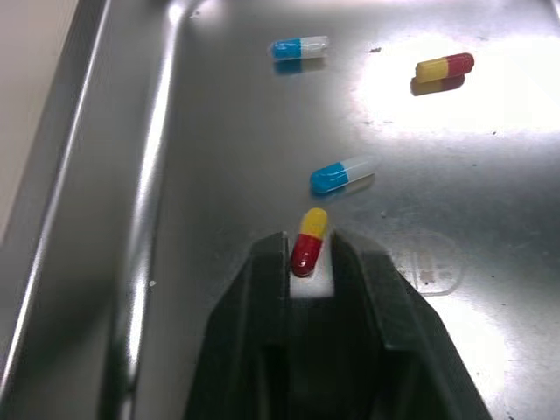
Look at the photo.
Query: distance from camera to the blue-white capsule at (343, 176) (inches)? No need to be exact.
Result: 4 inches.
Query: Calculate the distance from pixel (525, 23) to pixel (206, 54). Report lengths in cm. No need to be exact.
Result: 13 centimetres.
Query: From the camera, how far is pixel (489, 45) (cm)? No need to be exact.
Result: 13 centimetres.
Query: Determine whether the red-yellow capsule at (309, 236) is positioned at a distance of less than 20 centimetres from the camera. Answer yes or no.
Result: Yes.
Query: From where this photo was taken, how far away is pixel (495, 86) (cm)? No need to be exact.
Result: 12 centimetres.
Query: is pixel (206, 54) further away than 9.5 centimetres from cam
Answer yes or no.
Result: Yes.
